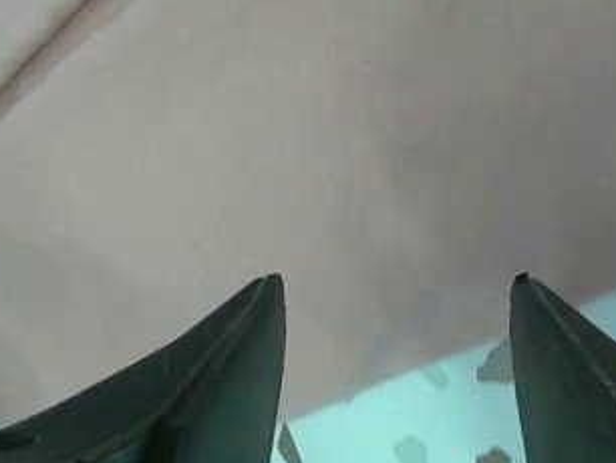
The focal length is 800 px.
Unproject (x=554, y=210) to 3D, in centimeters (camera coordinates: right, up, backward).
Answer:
(5.4, 0.5, -16.9)

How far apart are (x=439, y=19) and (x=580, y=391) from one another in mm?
95

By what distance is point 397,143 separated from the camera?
0.597ft

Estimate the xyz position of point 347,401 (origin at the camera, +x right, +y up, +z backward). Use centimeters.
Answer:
(1.2, -4.9, -23.1)

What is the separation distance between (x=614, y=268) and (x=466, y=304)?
0.039 metres

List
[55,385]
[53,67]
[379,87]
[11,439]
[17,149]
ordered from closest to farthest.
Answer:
[11,439] → [379,87] → [53,67] → [17,149] → [55,385]

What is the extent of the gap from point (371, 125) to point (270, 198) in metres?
0.039

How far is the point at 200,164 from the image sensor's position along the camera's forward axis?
0.217 metres

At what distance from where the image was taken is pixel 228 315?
12.5cm

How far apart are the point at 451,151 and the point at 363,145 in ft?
0.074

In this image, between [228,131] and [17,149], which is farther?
[17,149]

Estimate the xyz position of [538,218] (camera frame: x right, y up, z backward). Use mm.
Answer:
(51, 3, -172)

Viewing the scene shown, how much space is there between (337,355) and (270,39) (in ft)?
0.294

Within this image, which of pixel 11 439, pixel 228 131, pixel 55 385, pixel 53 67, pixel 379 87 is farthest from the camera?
pixel 55 385

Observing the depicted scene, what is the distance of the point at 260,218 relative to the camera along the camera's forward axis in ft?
0.705

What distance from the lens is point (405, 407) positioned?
0.722 ft

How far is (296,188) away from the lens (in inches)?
8.03

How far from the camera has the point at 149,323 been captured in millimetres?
261

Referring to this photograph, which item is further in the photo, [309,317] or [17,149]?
[17,149]

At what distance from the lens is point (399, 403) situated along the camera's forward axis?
0.221 metres

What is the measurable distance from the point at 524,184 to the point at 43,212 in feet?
0.526

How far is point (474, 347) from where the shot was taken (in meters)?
0.198

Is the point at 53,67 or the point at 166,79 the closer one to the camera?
the point at 166,79
